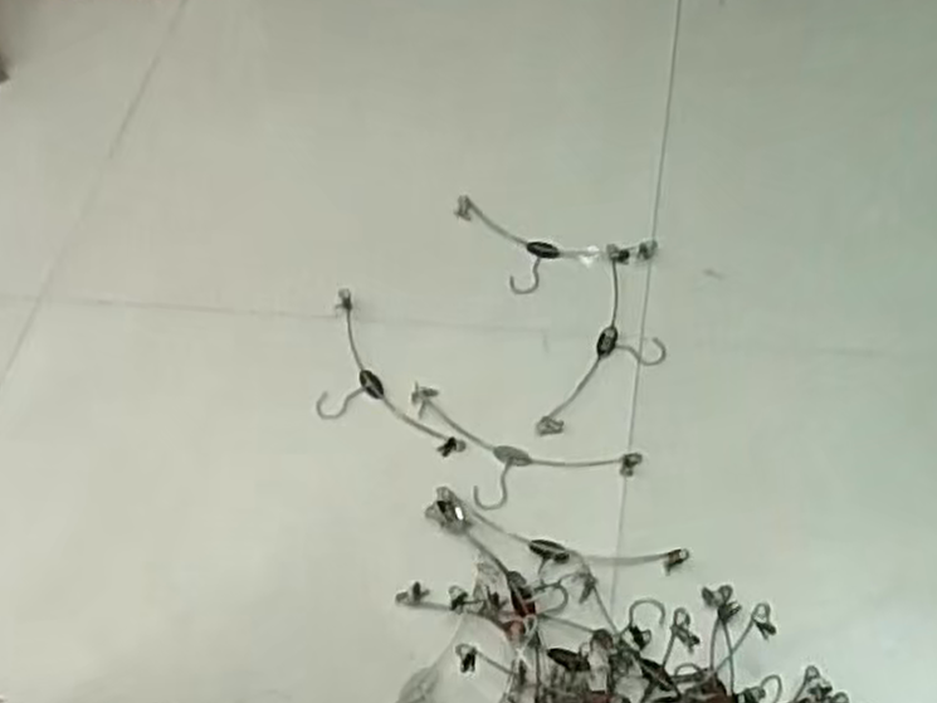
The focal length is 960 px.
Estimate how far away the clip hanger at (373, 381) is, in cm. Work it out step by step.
Endpoints: (340, 289), (465, 451)
Actual size ≈ 24.1 cm
Size in pixels = √((465 - 340)² + (451 - 289)²) = 205 px
Depth = focal length · actual size / size in pixels = 960 · 24.1 / 205 = 112.9 cm
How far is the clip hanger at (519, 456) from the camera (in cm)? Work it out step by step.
Endpoints: (409, 400), (638, 470)
Actual size ≈ 26.9 cm
Size in pixels = √((638 - 409)² + (470 - 400)²) = 239 px
Depth = focal length · actual size / size in pixels = 960 · 26.9 / 239 = 108.1 cm
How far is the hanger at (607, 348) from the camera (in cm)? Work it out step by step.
Endpoints: (640, 242), (560, 435)
Actual size ≈ 24.8 cm
Size in pixels = √((640 - 560)² + (435 - 242)²) = 209 px
Depth = focal length · actual size / size in pixels = 960 · 24.8 / 209 = 113.9 cm
